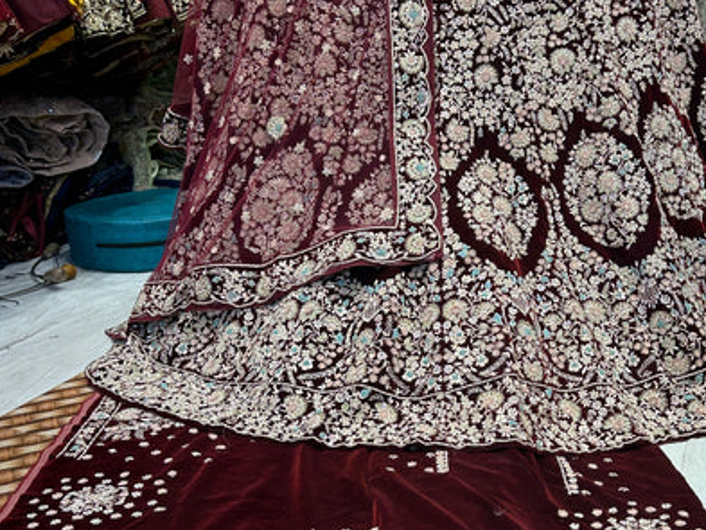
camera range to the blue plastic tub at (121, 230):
10.1 ft
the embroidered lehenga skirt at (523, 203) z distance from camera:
7.4 ft
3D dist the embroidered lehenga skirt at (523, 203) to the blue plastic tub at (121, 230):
4.3 ft
